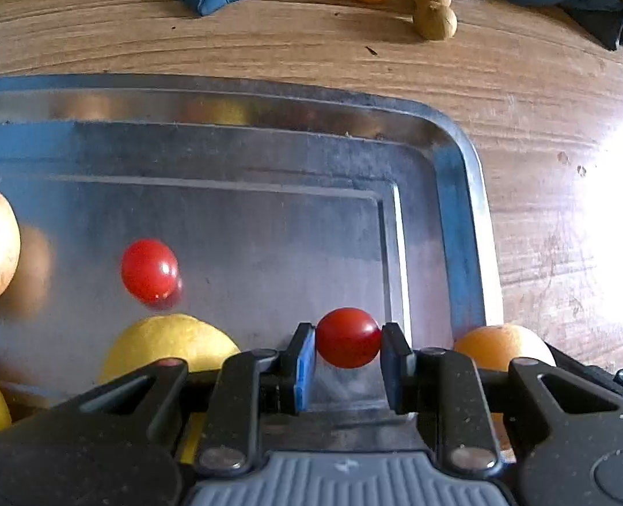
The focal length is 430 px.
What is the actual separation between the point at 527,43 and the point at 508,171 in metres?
0.132

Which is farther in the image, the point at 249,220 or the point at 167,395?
the point at 249,220

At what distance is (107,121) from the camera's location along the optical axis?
18.9cm

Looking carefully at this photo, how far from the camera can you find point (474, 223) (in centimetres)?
19.8

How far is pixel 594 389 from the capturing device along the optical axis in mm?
74

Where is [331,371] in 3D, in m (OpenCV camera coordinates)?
(0.008, 0.051, 0.178)

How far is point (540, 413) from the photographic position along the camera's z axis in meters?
0.068

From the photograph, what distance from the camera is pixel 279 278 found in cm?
18.6

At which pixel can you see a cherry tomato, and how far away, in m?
(348, 337), 0.138 m

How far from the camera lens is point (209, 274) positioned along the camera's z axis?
18.1 cm

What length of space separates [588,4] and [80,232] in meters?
0.427

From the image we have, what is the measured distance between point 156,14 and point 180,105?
83 mm

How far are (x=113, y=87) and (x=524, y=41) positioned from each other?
288 mm

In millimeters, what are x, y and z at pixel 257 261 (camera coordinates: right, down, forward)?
(-24, 4, 186)

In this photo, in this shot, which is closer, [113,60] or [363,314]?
[363,314]

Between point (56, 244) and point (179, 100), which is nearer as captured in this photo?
point (56, 244)

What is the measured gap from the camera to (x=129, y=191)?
184mm

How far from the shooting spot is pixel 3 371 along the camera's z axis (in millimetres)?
149

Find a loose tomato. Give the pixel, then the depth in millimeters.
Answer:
[150, 269], 160 millimeters
